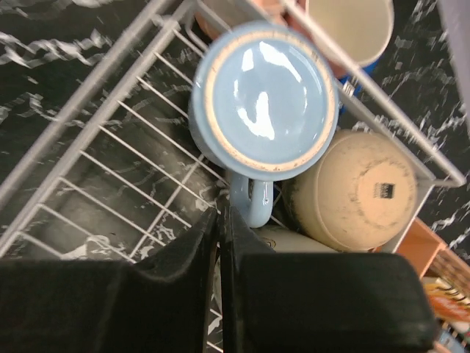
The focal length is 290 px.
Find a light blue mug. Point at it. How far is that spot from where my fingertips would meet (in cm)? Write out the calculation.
Where the fingertips would meet: pixel (219, 211), depth ≈ 14.9 cm
Light blue mug: pixel (263, 104), depth ≈ 18.5 cm
Forward = object depth − fingertip depth = 18.5 − 14.9 = 3.6 cm
Right of the fingertips ≈ 2.6 cm
Down from the fingertips ≈ -6.4 cm
Distance = √(forward² + right² + down²) = √(3.6² + 2.6² + (-6.4)²) = 7.8 cm
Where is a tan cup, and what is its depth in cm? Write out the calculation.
Location: (353, 201)
Edges: (311, 236), (400, 151)
Apparent size = √((400 − 311)² + (236 − 151)²) = 123 px
Real size ≈ 9.2 cm
Depth = focal length × real size ÷ apparent size = 290 × 9.2 ÷ 123 = 21.7 cm
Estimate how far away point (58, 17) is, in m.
0.27
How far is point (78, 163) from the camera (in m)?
0.28
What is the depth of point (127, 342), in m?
0.04
